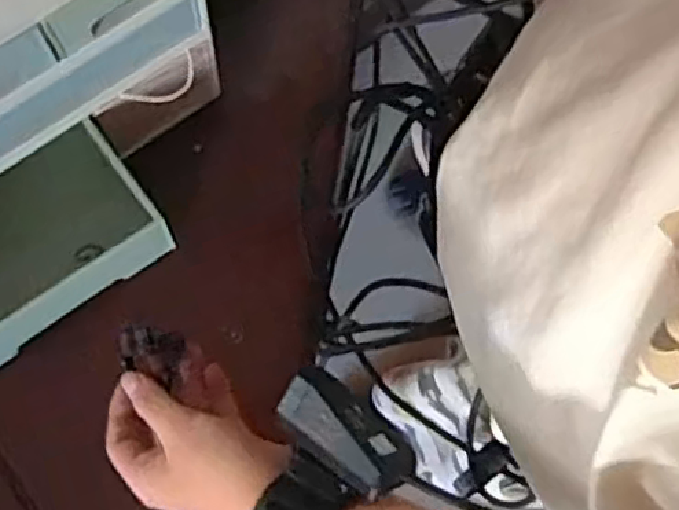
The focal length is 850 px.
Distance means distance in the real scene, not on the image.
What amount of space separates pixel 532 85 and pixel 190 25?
0.298m

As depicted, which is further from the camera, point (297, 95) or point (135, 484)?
point (297, 95)

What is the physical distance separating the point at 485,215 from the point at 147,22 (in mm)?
274

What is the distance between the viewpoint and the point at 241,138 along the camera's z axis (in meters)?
0.748

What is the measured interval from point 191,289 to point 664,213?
1.728 ft

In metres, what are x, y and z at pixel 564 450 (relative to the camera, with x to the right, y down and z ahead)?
(0.107, 0.093, 0.408)

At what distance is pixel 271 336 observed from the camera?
2.558 ft

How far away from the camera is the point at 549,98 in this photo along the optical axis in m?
0.370

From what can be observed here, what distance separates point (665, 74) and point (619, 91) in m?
0.028

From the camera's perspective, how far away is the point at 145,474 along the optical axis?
0.465m

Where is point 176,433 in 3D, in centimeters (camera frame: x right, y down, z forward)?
(-8.9, 9.7, 46.0)

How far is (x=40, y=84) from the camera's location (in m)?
0.535

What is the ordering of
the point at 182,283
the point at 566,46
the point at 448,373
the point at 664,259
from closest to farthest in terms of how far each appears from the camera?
the point at 664,259 → the point at 566,46 → the point at 448,373 → the point at 182,283

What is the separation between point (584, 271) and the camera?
34.1 centimetres

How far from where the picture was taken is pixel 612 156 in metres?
0.316

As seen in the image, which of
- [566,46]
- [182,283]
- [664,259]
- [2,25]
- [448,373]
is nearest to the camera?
[664,259]

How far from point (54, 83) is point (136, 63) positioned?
0.219ft

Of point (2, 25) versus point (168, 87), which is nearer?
point (2, 25)

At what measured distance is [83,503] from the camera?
689 mm

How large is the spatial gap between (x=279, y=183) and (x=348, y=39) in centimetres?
14.2

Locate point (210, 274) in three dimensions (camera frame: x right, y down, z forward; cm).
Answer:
(-11.6, 1.7, 76.1)

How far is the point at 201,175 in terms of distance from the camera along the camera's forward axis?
0.746 metres

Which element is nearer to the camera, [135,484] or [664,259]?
[664,259]
